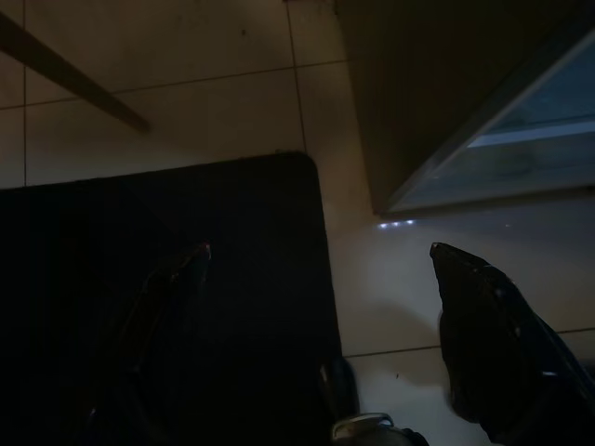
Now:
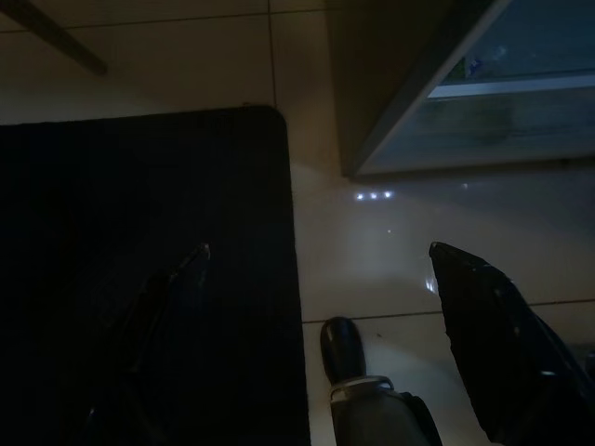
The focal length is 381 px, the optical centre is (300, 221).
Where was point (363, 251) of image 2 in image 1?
[399, 284]
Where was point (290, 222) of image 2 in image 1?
[326, 260]
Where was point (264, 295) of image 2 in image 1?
[305, 331]
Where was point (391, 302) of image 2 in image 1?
[430, 333]
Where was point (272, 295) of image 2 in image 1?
[313, 331]
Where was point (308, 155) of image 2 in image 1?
[339, 196]
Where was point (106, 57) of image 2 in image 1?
[148, 116]
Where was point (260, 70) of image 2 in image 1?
[290, 119]
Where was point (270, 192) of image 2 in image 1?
[305, 232]
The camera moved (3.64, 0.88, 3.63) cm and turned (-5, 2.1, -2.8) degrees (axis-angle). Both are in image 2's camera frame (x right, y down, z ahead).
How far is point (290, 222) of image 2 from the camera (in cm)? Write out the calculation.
Same point in image 1: (326, 260)
Lens distortion: small
Without the rotation = (326, 260) rotated by (5, -2.1, 2.8) degrees = (311, 227)
Disparity in x = 311 - 290 = 21 px
Pixels from centre = 311 - 300 = 11 px
Depth = (focal length × move right - pixels from centre × move ahead) / disparity = (381 × 3.64 - 11 × 3.63) / 21 = (1386.84 - 39.93) / 21 = 1346.91 / 21 = 64.1 cm
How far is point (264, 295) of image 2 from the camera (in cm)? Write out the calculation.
Same point in image 1: (305, 331)
Lens distortion: small
Without the rotation = (305, 331) rotated by (5, -2.1, 2.8) degrees = (287, 296)
Disparity in x = 287 - 264 = 23 px
Pixels from centre = 287 - 300 = -13 px
Depth = (focal length × move right - pixels from centre × move ahead) / disparity = (381 × 3.64 - (-13) × 3.63) / 23 = (1386.84 - (-47.19)) / 23 = 1434.03 / 23 = 62.3 cm
